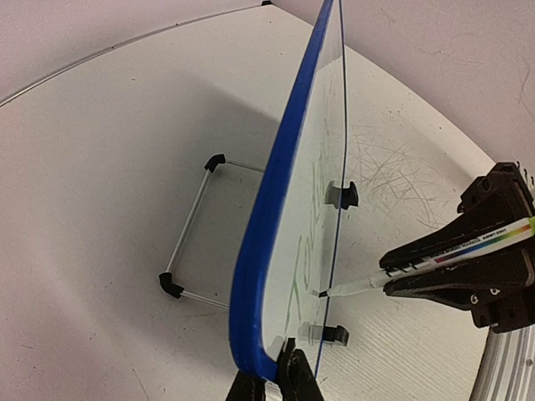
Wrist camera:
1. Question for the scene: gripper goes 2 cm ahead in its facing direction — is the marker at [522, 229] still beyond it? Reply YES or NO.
YES
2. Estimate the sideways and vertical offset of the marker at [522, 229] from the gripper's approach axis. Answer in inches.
5.0 in right / 1.0 in up
